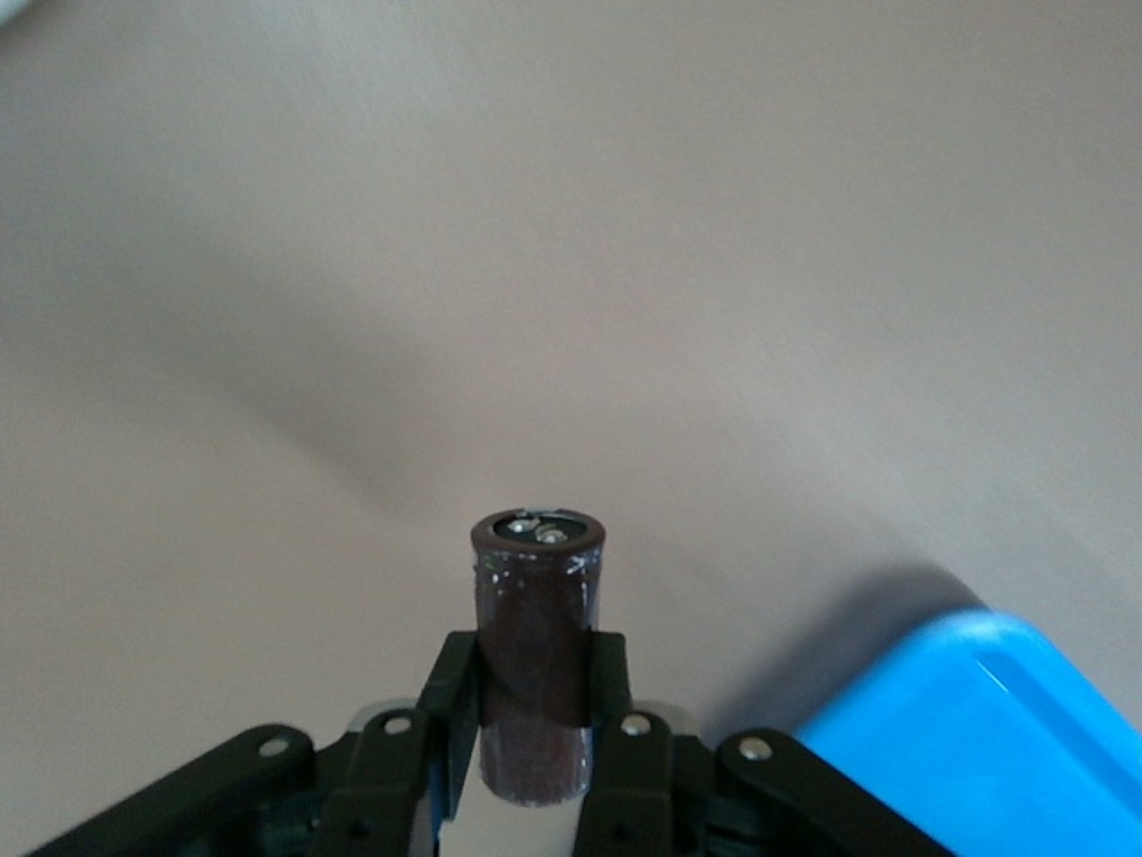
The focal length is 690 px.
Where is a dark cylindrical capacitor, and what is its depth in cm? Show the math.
Location: (537, 557)
Endpoints: (537, 509), (537, 804)
Size in pixels = 804 − 509 = 295 px
Physical size ≈ 6.6 cm
Distance = focal length × physical size ÷ size in pixels = 690 × 6.6 ÷ 295 = 15.4 cm
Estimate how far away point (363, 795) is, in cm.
9.2
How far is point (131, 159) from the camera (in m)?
0.236
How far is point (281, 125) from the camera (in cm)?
23.6
